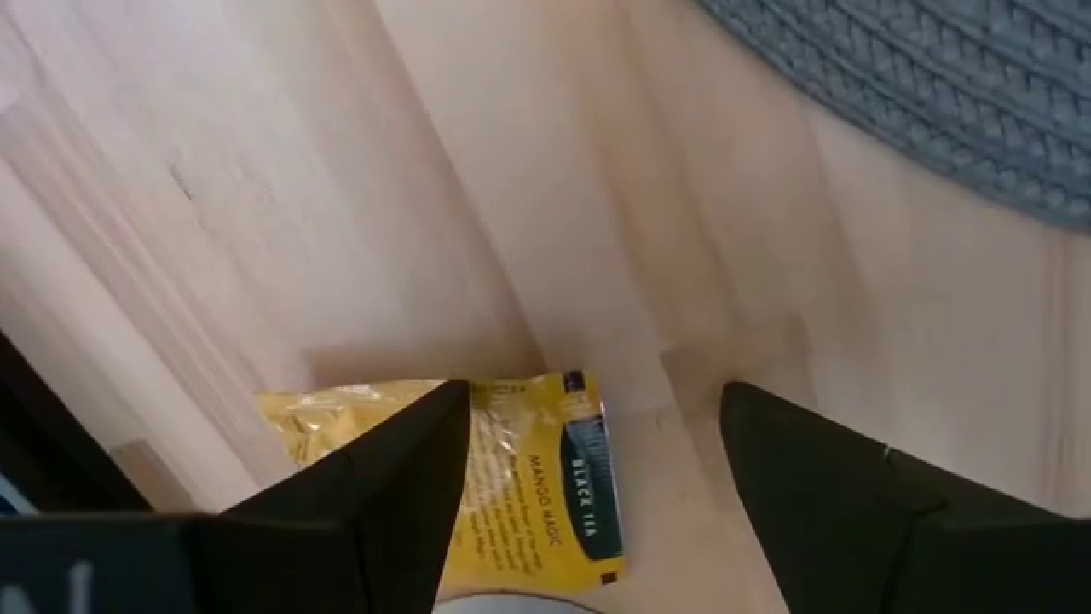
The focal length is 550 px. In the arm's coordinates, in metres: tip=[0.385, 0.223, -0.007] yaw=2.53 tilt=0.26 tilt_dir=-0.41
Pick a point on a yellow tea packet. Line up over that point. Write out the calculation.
Yellow tea packet: pixel (513, 486)
Going straight down, the gripper lands at: (600, 408)
Gap right in the picture ≈ -0.018 m
Gap up in the picture ≈ -0.020 m
Picture right, in the arm's axes = (cos(yaw), sin(yaw)) = (cos(2.53), sin(2.53)) = (-0.819, 0.574)
Picture up, in the arm's axes = (-sin(yaw), cos(yaw)) = (-0.574, -0.819)
Move = gap right · picture right + gap up · picture up = -0.018 · (-0.819, 0.574) + (-0.020) · (-0.574, -0.819) = (0.026, 0.006) m
Goal = tip + move = (0.385, 0.223) + (0.026, 0.006) = (0.411, 0.229) m
Length of the move = √(0.026² + 0.006²) = 0.027 m
Lined up before the move (within 0.02 m)? 0.027 ≥ 0.02, so no
